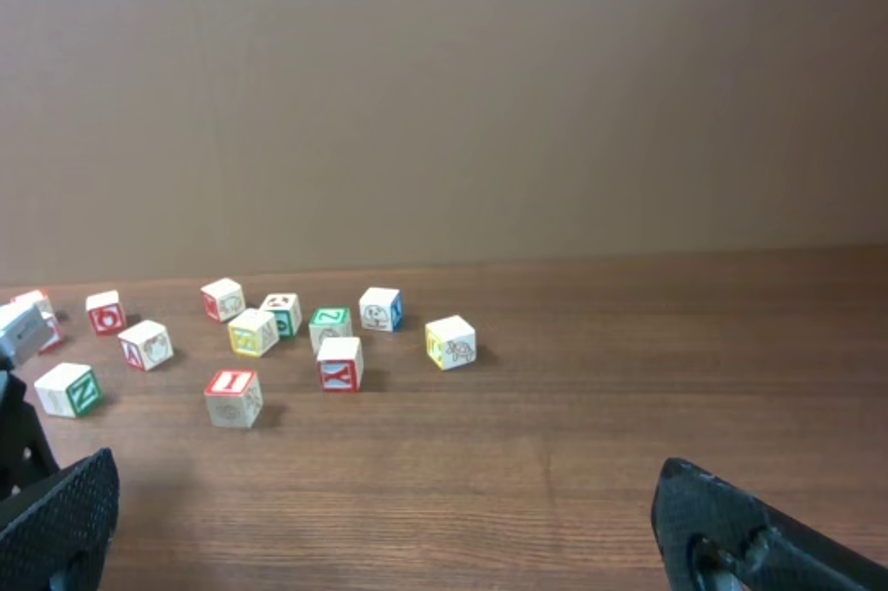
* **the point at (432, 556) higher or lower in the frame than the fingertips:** lower
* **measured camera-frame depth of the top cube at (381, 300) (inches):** 19.7
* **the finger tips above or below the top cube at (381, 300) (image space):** below
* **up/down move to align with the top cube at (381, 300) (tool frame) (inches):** down by 6.0
